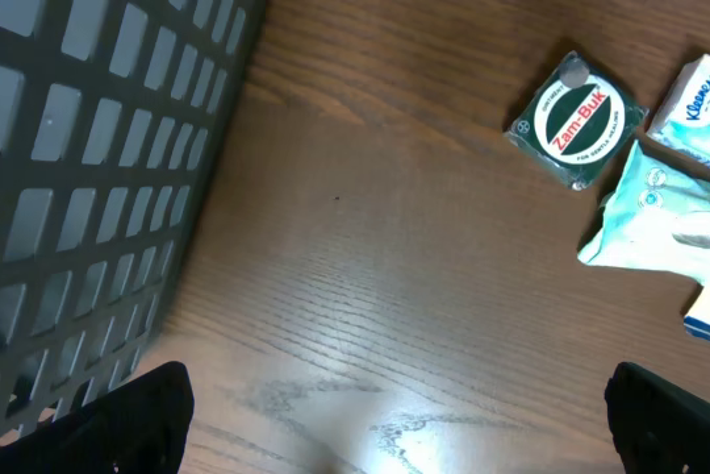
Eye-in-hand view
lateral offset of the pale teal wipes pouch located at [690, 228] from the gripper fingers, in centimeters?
right by 18.1 cm
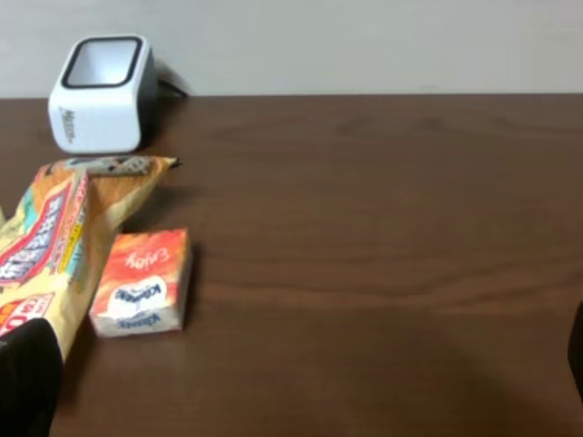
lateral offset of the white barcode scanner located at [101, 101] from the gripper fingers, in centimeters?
left by 19.7 cm
